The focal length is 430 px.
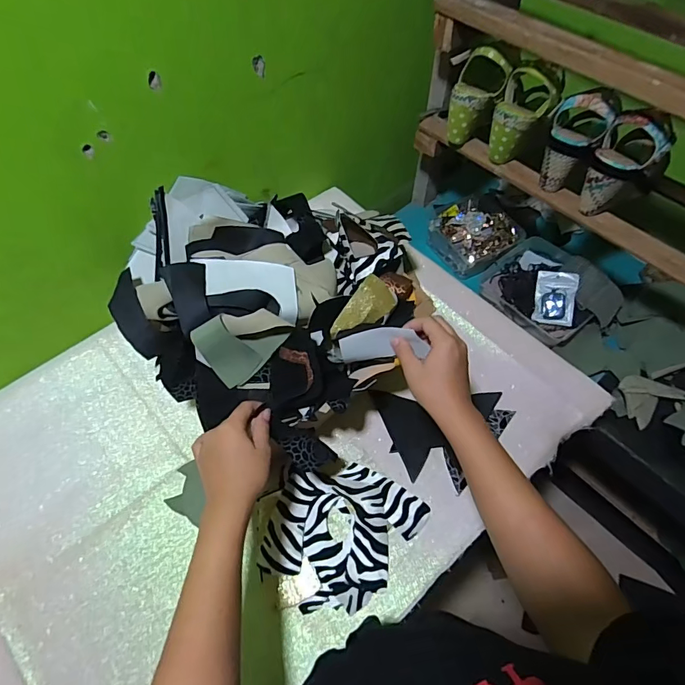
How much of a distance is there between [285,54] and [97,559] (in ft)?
2.305

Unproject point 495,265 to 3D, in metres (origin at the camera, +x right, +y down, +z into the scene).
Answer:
(0.304, -0.153, 0.860)

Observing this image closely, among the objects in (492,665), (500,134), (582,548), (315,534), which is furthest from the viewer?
(500,134)

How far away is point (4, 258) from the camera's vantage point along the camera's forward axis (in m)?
0.520

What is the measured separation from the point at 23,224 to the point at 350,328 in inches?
16.31

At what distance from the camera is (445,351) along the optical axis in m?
0.440

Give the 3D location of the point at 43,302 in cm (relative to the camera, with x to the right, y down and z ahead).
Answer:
(-40.3, -5.3, 58.1)

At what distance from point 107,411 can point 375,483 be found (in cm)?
40.0

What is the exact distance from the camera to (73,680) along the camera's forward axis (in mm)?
466

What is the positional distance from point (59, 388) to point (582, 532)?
4.456 feet

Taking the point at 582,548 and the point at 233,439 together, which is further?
the point at 233,439

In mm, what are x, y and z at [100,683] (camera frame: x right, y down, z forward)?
(-259, 366, 464)

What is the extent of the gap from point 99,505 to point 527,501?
0.514 m

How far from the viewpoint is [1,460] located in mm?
589

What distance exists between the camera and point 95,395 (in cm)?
63.9

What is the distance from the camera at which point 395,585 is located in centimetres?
51.7

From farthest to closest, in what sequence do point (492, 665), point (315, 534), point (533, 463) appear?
point (533, 463)
point (315, 534)
point (492, 665)

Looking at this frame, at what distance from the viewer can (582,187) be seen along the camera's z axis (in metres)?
0.648

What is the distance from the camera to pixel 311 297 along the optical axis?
0.525 m

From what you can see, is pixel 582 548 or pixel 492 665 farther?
pixel 582 548

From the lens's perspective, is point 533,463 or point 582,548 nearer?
point 582,548

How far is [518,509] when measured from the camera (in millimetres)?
382

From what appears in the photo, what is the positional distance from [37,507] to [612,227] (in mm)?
906
